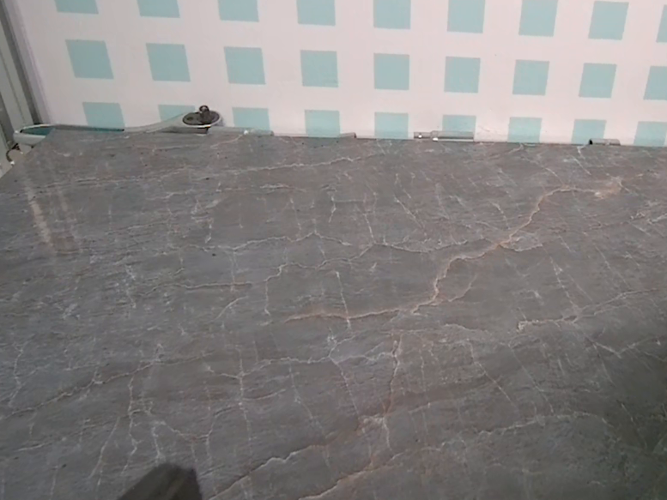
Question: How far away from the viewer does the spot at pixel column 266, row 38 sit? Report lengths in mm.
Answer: roughly 478 mm

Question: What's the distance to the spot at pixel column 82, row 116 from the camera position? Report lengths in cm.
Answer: roughly 54.6 cm

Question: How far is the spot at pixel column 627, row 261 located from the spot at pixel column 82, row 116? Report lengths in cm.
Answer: roughly 45.9 cm

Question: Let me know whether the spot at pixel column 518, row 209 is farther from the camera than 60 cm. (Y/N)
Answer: N

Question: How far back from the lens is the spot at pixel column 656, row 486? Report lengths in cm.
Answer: roughly 22.8 cm

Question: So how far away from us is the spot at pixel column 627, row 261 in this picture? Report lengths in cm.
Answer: roughly 33.3 cm

